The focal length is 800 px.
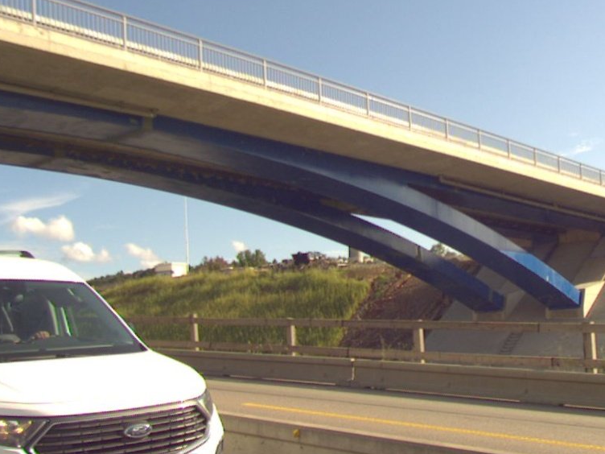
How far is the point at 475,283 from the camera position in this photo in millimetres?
46283

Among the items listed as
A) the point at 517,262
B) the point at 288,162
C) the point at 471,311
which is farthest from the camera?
the point at 471,311

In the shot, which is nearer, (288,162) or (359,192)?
(288,162)

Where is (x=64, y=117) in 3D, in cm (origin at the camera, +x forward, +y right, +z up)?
(2298, -651, 290)

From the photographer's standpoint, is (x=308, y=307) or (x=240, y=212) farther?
(x=308, y=307)

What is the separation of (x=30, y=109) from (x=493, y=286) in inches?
1470

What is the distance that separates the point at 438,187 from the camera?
35705 millimetres

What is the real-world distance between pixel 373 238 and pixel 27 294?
110ft

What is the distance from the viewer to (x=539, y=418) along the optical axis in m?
10.0

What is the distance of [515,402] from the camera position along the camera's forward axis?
12.4 m

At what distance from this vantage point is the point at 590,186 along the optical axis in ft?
136

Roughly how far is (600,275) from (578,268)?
8.44 ft

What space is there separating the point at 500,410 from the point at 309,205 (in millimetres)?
26353

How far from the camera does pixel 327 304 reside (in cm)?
6078

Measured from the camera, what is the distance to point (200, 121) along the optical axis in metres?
25.7

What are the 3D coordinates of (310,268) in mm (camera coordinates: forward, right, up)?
(71575, 782, -3587)

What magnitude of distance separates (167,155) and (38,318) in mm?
21304

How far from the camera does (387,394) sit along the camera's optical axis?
13495 mm

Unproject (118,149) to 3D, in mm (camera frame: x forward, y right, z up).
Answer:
(29016, -6399, 2626)

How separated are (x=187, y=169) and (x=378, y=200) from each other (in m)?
7.75

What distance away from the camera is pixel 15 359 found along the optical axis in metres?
5.66

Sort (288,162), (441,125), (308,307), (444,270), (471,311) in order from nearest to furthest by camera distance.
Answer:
(288,162) < (441,125) < (444,270) < (471,311) < (308,307)
